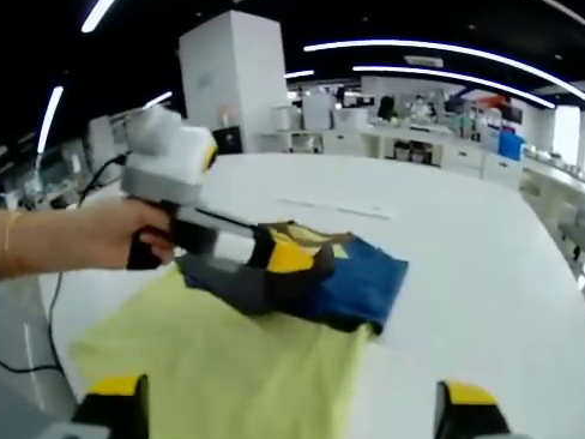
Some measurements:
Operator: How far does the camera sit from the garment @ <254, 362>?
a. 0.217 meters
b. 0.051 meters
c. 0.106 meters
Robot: a. 0.217 meters
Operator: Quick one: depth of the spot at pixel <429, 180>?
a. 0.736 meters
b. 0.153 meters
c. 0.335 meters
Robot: a. 0.736 meters
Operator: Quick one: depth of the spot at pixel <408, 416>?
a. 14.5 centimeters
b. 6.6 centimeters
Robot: a. 14.5 centimeters
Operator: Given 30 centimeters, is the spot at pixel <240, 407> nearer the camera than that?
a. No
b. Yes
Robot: b. Yes
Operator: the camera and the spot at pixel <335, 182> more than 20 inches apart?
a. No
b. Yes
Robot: b. Yes
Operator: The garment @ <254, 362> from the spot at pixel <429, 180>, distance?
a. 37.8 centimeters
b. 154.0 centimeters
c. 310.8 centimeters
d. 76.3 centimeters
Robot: d. 76.3 centimeters
